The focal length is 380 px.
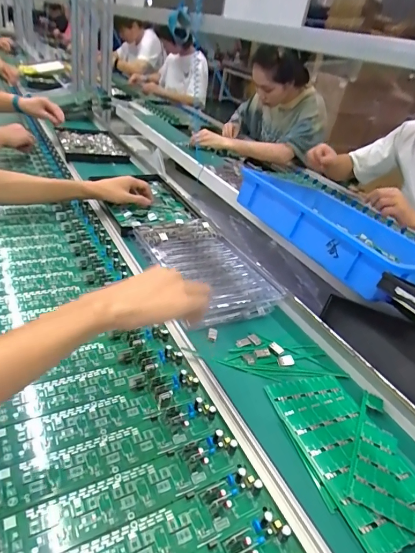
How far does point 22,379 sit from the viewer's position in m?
0.333

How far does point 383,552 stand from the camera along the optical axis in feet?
1.145

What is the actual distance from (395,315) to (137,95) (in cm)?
204.8

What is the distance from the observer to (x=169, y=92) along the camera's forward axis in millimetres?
2207

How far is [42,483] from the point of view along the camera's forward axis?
1.200 ft

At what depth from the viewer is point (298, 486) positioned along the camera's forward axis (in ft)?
1.310

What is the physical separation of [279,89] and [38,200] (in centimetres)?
100.0

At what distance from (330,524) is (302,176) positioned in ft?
3.907

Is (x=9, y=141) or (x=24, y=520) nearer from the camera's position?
(x=24, y=520)

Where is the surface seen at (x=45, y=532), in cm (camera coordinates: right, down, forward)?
(-14.1, 22.4, 33.1)

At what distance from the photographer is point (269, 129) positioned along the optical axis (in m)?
1.666

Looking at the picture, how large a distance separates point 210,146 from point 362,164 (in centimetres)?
55.0

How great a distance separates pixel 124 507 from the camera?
359 millimetres

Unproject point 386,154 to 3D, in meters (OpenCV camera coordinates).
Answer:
(0.555, -0.379, 1.171)

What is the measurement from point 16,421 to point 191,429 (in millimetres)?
193

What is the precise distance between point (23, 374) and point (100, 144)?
1.074 m

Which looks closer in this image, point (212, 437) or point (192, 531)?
point (192, 531)

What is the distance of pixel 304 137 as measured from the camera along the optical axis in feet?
4.805

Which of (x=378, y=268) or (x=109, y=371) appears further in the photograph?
(x=378, y=268)

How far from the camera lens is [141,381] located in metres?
0.477

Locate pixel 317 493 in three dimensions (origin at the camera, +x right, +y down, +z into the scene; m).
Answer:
(0.114, 0.225, 0.392)

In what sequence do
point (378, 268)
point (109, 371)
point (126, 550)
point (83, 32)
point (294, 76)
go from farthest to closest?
point (83, 32) > point (294, 76) > point (378, 268) > point (109, 371) > point (126, 550)

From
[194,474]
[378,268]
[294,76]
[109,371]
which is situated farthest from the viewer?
[294,76]
